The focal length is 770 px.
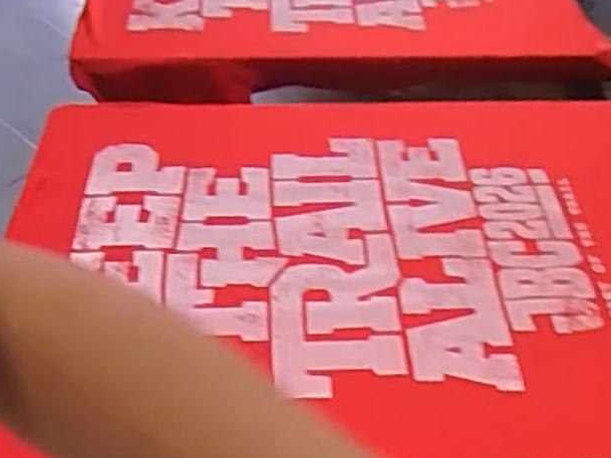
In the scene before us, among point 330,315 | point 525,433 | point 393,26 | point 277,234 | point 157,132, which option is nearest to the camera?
point 525,433

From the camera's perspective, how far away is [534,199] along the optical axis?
2.293 feet

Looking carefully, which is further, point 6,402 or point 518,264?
point 518,264

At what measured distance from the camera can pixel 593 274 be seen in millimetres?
645

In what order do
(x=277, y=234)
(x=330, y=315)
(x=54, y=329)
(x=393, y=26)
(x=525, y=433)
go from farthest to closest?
(x=393, y=26)
(x=277, y=234)
(x=330, y=315)
(x=525, y=433)
(x=54, y=329)

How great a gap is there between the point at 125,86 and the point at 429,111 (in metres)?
0.34

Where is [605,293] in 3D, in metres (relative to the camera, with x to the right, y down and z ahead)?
(0.242, 0.051, 0.629)

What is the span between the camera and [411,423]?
1.829 ft

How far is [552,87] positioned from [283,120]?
0.35 metres

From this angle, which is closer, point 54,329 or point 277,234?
point 54,329

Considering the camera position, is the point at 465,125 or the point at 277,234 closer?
the point at 277,234

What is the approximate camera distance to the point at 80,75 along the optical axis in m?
0.85

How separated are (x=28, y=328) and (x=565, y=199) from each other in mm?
530

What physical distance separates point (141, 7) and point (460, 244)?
0.51 metres

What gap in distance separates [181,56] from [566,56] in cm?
43.6

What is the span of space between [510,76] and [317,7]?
0.24m

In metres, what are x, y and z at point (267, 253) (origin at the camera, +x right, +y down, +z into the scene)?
(-0.032, 0.020, 0.653)

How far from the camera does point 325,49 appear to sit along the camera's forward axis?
877mm

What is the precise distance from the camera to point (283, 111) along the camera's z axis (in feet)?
2.61

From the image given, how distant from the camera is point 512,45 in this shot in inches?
35.05

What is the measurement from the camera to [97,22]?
907mm

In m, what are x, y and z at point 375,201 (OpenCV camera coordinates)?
(0.063, -0.026, 0.699)

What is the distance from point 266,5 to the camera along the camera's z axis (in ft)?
3.09
